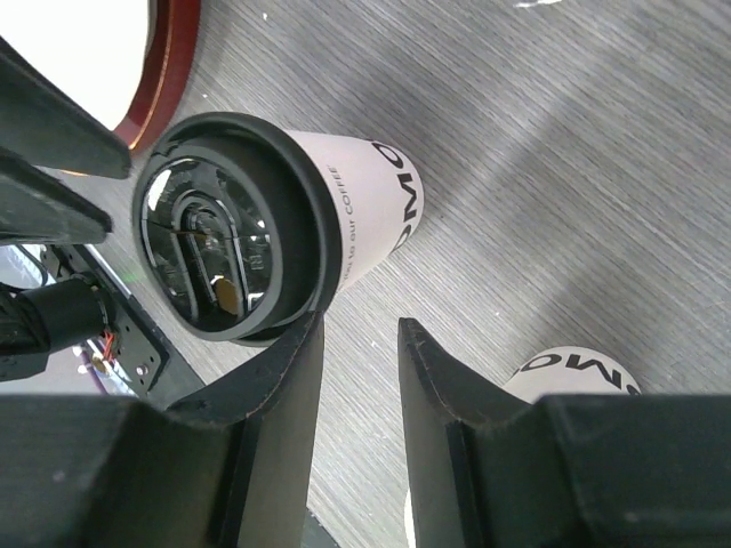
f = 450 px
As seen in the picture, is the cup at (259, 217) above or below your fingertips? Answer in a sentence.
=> The cup at (259, 217) appears above the fingertips in the picture.
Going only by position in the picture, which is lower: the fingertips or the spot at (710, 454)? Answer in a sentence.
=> In the picture, the spot at (710, 454) appears lower than the fingertips.
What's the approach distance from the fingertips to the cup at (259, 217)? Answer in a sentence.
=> The forward distance from the fingertips along the approach axis to the cup at (259, 217) is 0.9 inches.
